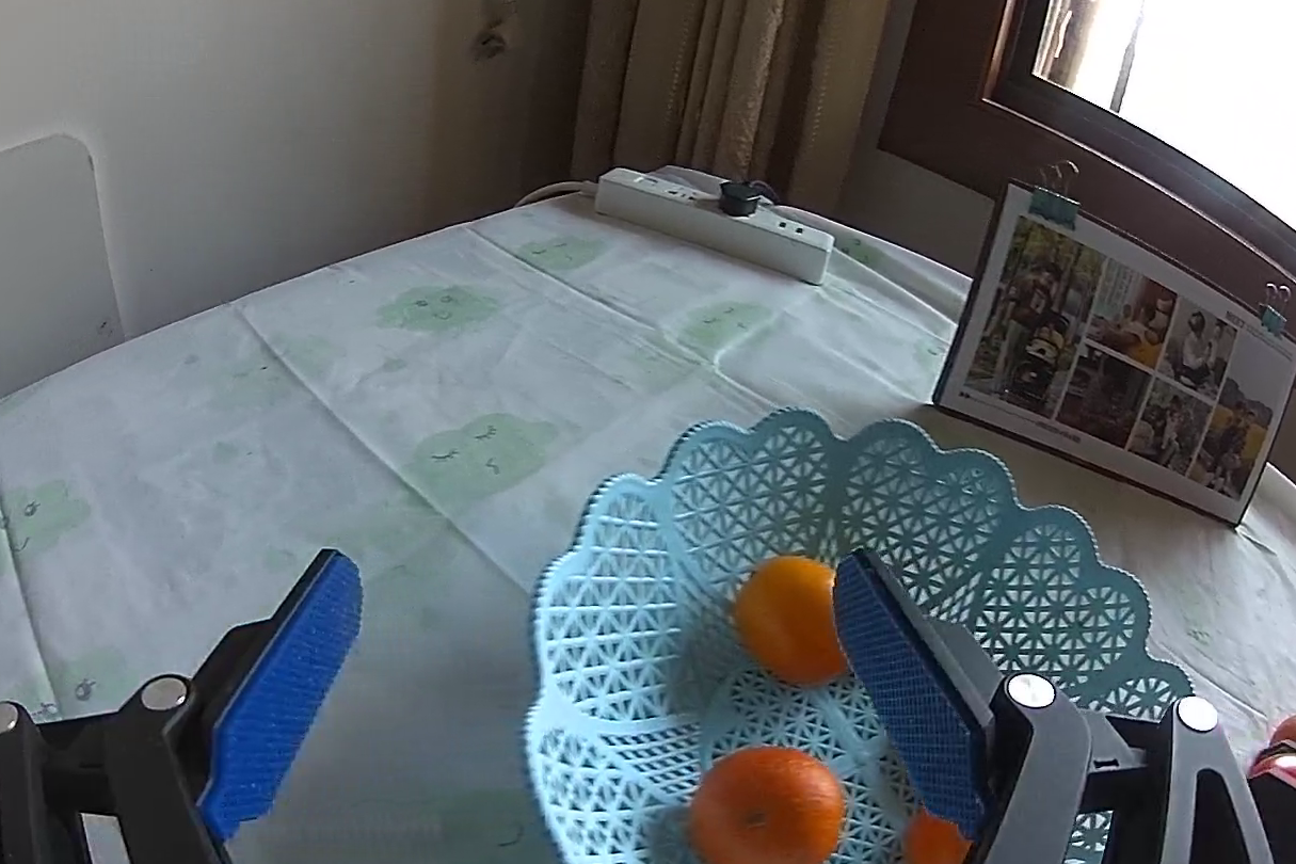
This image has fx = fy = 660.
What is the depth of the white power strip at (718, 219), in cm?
50.6
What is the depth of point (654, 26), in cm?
71.7
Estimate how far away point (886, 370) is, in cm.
37.7
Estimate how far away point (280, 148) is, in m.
0.578
